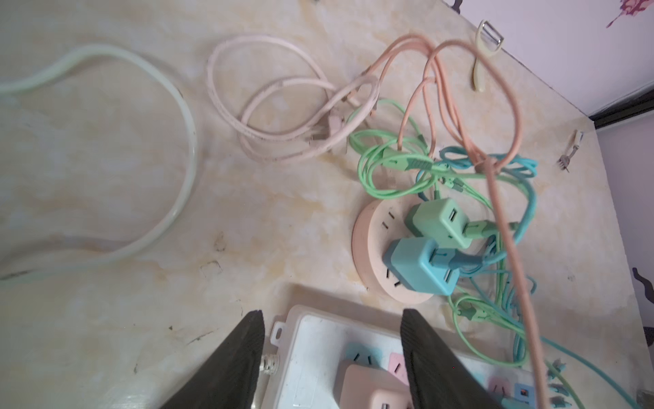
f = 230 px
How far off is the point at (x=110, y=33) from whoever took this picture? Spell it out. eighteen centimetres
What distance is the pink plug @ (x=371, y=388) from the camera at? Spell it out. fourteen centimetres
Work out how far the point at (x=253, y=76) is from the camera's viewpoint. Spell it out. twenty-three centimetres
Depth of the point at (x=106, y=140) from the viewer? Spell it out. seventeen centimetres
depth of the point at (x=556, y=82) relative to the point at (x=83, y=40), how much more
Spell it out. forty centimetres
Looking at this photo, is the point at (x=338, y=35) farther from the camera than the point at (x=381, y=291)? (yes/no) yes
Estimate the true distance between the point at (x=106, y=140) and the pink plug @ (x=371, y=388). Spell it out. twenty-four centimetres
